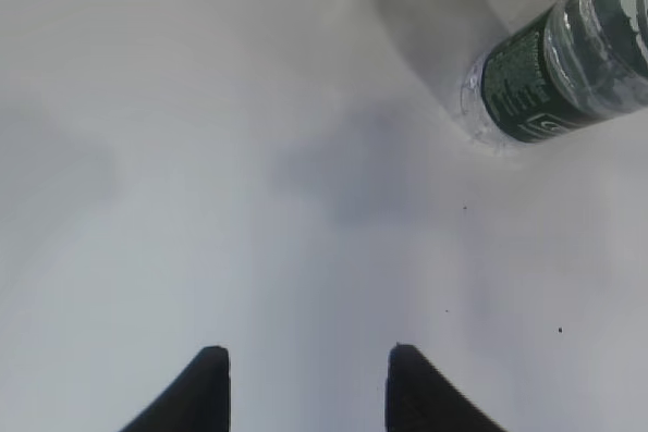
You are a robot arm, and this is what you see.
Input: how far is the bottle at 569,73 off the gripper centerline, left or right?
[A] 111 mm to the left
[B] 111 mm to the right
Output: B
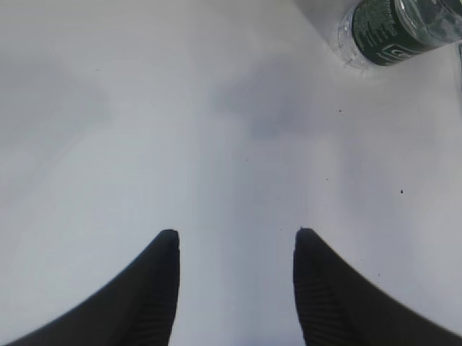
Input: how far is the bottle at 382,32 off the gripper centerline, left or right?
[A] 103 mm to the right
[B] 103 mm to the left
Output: A
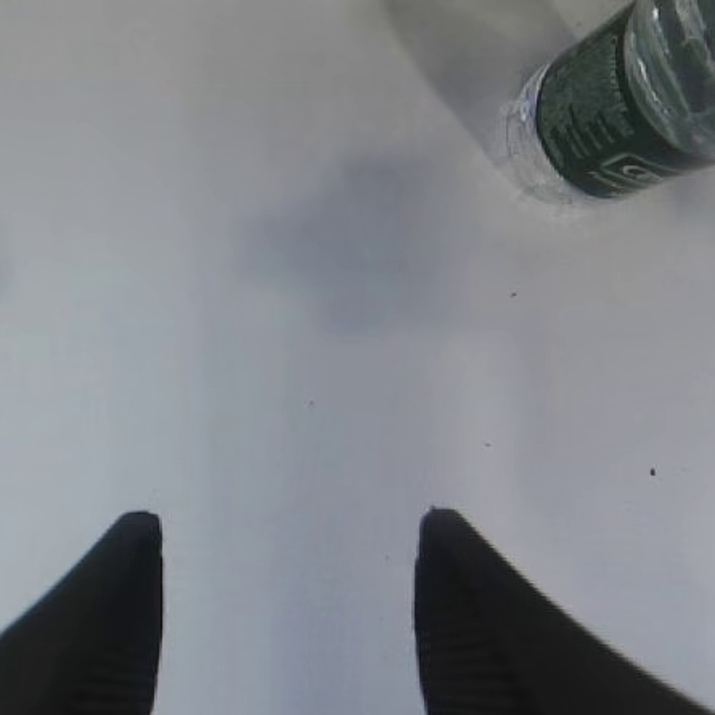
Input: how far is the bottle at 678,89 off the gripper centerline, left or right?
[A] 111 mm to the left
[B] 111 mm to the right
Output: B
